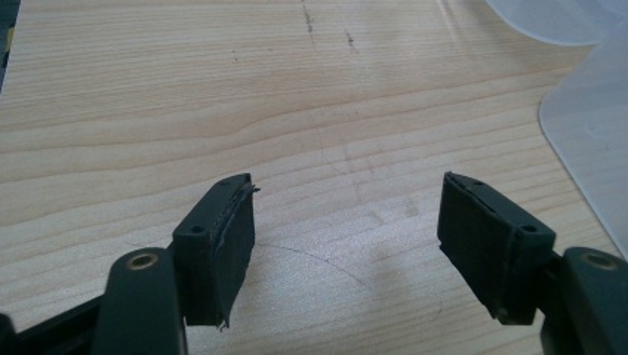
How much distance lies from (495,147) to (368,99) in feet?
0.21

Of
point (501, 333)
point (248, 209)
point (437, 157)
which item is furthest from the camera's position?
point (437, 157)

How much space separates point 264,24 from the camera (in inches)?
6.82

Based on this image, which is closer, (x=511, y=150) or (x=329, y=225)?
(x=329, y=225)

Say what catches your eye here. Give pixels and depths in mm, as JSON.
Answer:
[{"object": "box", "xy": [585, 126], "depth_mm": 147}]

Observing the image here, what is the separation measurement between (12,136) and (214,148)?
0.08 m

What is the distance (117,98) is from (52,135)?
0.03 m

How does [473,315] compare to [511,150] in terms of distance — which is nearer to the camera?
[473,315]

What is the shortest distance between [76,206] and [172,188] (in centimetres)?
3.6

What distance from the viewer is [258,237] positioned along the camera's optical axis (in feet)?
0.40

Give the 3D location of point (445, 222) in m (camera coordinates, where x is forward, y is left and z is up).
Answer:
(0.094, -0.038, -0.013)

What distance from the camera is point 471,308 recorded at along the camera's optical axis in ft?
0.39

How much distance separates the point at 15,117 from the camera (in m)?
0.14

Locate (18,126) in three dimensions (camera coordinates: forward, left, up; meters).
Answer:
(0.135, 0.125, 0.022)

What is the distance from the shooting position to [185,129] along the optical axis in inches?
5.57

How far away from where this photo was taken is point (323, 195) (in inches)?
5.25

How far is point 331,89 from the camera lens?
15.8 centimetres

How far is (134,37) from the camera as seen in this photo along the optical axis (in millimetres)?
161
